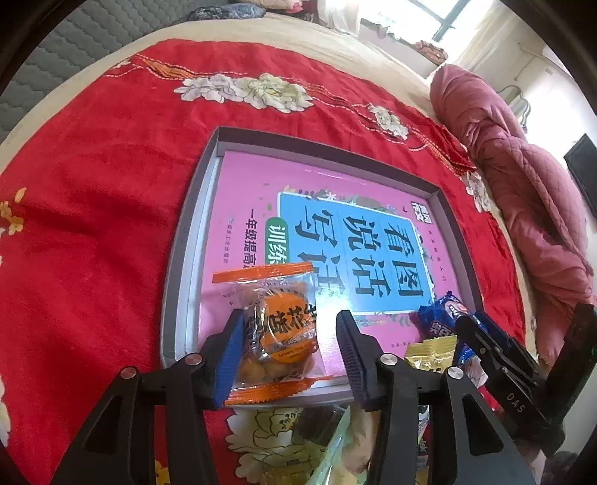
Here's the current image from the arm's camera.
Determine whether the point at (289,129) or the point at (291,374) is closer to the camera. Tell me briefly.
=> The point at (291,374), by the look of it.
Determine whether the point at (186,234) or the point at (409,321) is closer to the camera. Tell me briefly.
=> The point at (186,234), by the look of it.
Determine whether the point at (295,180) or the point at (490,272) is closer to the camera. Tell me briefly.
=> The point at (295,180), by the look of it.
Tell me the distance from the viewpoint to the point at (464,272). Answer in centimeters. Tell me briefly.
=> Around 22.6 cm.
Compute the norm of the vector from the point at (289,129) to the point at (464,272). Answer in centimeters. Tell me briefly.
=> Approximately 28.0 cm.
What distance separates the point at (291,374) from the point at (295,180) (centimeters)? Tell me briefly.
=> It's about 17.6 cm.
